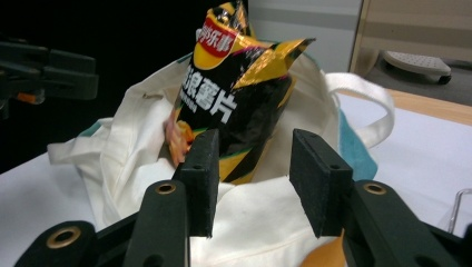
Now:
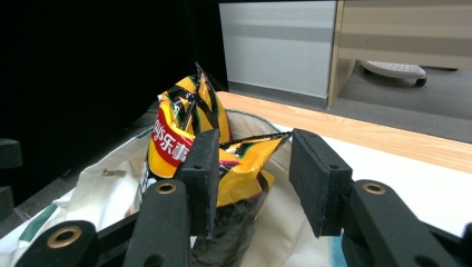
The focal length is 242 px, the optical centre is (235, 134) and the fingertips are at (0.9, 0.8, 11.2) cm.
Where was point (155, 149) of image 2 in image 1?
[201, 47]
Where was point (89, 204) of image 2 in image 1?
[129, 122]
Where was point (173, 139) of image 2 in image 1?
[219, 33]
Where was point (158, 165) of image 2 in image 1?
[203, 59]
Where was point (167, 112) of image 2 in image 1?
[213, 18]
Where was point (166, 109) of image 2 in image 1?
[212, 16]
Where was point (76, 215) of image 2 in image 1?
[119, 129]
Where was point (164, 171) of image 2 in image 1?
[208, 63]
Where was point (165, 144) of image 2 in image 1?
[211, 39]
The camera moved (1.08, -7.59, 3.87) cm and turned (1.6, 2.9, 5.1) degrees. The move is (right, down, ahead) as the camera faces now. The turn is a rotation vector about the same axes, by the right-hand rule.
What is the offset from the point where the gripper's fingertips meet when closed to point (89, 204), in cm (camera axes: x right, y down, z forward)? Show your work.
In image 1: (129, 122)
Lens distortion: small
Without the rotation = (129, 122) rotated by (-1.6, -2.9, -5.1) degrees = (114, 139)
Shift in y = 139 - 204 = -65 px
Pixels from centre = 139 - 134 = 5 px
Depth = (focal length * move down - pixels from centre * move ahead) / shift = (242 * (-7.59) - 5 * 3.87) / (-65) = (-1836.78 - 19.35) / (-65) = -1856.13 / (-65) = 28.6 cm
Right of the camera = (x - centre x) * depth / focal length = (89 - 235) * 28.6 / 242 = -17.3 cm
Down from the camera = (y - centre y) * depth / focal length = (204 - 134) * 28.6 / 242 = 8.3 cm
Offset = (right, down, depth) - fingertips = (-17.3, 8.3, 28.6) - (0.9, 0.8, 11.2) = (-18.2, 7.5, 17.4) cm
Between the fingers? no
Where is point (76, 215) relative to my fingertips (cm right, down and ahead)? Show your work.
In image 1: (119, 129)
Lens distortion: small
Without the rotation = (119, 129) rotated by (-1.6, -2.9, -5.1) degrees = (104, 147)
Shift in y = 147 - 215 = -68 px
Pixels from centre = 147 - 134 = 13 px
Depth = (focal length * move down - pixels from centre * move ahead) / shift = (242 * (-7.59) - 13 * 3.87) / (-68) = (-1836.78 - 50.31) / (-68) = -1887.09 / (-68) = 27.8 cm
Right of the camera: about -18.4 cm
Down from the camera: about 9.4 cm
Offset = (right, down, depth) - fingertips = (-18.4, 9.4, 27.8) - (0.9, 0.8, 11.2) = (-19.3, 8.6, 16.6) cm
Between the fingers? no
